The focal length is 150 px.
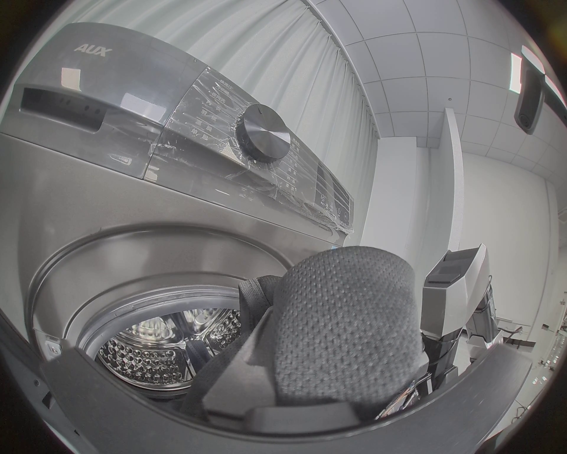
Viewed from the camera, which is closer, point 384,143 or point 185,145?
point 185,145

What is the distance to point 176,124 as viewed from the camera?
84 millimetres

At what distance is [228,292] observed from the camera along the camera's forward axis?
0.165 m

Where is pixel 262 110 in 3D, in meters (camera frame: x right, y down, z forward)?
(-0.020, -0.115, 0.130)

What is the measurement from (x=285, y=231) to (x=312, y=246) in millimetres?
77

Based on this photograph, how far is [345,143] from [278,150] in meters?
1.621

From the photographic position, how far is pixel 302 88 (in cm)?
86.1

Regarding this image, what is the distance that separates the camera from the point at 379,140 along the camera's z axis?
2486 mm

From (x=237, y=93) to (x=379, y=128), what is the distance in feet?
10.919

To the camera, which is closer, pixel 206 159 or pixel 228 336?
pixel 206 159

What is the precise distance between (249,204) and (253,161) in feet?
0.138

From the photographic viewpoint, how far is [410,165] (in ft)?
6.865

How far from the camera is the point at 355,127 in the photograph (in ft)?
5.192

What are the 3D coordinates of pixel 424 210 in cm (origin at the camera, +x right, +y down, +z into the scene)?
(219.8, -23.8, 185.7)

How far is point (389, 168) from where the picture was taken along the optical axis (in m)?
2.316

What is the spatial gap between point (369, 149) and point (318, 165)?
2554mm

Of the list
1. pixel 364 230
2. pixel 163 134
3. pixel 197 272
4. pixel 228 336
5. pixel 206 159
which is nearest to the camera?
pixel 163 134

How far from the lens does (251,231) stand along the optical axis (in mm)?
163

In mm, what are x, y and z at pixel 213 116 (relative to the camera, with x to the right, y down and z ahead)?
(-58, -92, 105)

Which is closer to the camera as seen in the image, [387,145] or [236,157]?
[236,157]

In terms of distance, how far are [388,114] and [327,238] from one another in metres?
2.965

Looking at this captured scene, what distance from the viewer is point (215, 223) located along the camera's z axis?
0.437ft

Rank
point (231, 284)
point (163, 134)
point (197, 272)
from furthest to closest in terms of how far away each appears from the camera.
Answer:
point (231, 284)
point (197, 272)
point (163, 134)
